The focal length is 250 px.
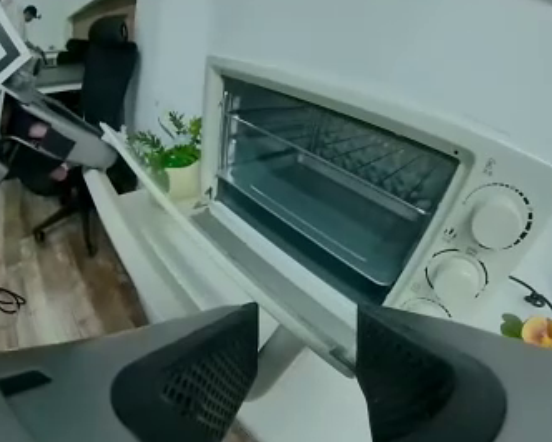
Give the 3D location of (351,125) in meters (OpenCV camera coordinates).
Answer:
(0.087, -0.112, 0.270)

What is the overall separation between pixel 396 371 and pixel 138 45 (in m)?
1.512

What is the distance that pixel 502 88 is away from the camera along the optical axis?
356 millimetres

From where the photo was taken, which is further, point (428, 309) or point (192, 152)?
point (192, 152)

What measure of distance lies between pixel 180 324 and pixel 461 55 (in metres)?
0.661

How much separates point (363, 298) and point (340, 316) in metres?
0.038

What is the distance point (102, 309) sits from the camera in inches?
40.39

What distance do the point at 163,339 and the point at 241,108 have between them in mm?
357

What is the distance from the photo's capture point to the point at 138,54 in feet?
3.416

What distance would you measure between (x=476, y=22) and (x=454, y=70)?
4.84 inches

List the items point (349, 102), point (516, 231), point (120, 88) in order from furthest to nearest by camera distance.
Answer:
point (120, 88) > point (349, 102) > point (516, 231)

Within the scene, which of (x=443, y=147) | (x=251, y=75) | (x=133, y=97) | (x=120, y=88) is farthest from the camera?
(x=133, y=97)

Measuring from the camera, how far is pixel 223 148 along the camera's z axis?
1.275 feet

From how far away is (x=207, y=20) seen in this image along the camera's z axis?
0.888 meters

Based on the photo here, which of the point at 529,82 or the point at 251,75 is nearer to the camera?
the point at 251,75

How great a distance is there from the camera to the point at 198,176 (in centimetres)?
45.1

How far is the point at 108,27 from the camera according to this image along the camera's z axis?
95.9 centimetres

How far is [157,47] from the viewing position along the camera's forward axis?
35.44 inches

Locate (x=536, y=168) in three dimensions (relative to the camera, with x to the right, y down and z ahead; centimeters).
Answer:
(17.3, -3.0, 11.4)

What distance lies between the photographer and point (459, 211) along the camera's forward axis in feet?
0.536

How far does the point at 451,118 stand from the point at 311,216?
23.1 cm

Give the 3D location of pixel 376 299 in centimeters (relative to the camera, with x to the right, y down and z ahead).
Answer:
(12.0, 9.9, 28.9)
